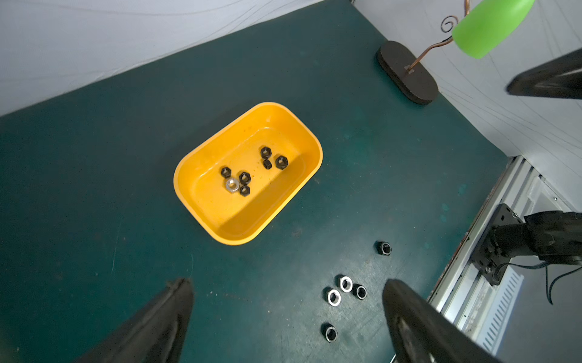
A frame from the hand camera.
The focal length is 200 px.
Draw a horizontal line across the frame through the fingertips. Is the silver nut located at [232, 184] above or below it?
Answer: above
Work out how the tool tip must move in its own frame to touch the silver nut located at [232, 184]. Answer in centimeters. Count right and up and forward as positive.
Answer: -10.4, -10.0, 27.3
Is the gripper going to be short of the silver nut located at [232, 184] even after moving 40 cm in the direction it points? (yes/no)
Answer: no
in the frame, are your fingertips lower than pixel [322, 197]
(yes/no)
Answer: yes
